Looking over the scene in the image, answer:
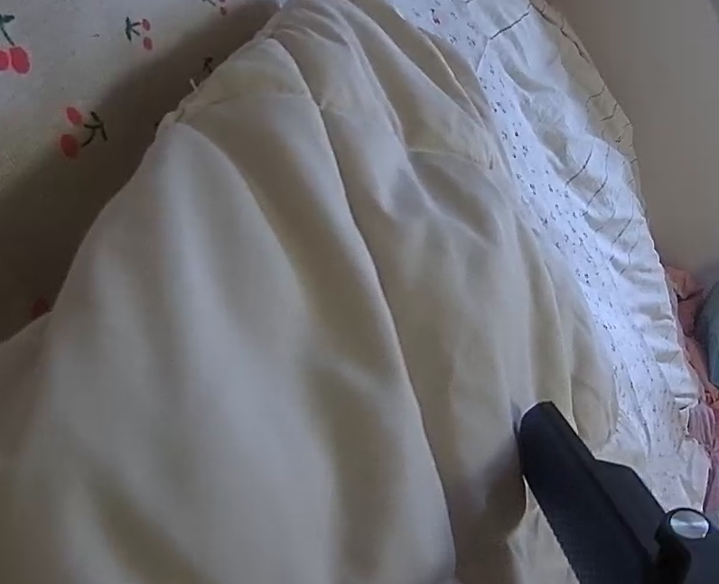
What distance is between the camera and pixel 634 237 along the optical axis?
2.918 feet

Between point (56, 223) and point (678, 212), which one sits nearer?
point (56, 223)

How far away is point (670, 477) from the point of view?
2.988 ft

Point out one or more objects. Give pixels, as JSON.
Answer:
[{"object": "comforter", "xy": [236, 382]}]

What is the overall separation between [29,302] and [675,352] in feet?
3.680

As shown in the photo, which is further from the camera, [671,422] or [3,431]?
[671,422]

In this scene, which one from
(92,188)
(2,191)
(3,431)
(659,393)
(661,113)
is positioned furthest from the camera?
(661,113)

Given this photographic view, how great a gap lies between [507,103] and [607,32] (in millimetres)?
589

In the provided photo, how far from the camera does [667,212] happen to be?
123.8 centimetres

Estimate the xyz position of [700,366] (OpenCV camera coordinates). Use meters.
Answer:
(0.888, 0.202, 1.244)

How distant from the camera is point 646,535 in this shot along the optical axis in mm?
75

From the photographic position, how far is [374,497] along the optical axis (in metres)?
0.089

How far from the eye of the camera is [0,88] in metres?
0.097

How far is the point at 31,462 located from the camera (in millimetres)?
60

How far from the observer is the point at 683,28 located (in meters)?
0.927

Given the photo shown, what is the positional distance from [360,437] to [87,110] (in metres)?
0.100

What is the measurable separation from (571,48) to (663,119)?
0.342m

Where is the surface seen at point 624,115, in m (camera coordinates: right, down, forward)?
(0.554, -0.352, 1.017)
